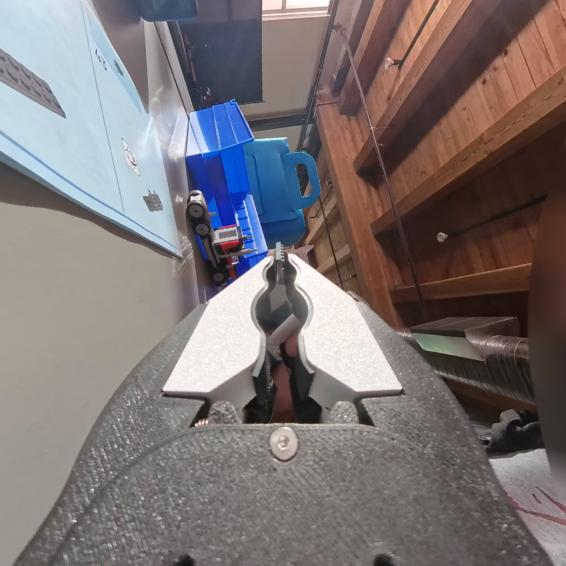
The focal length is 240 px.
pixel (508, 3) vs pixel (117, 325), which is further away Pixel (508, 3).
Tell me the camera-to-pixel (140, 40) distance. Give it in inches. 9.1 inches.
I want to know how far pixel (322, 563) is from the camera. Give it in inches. 1.4 inches.
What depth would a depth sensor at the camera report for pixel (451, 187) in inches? 105.5 inches.
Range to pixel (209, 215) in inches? 11.7 inches.
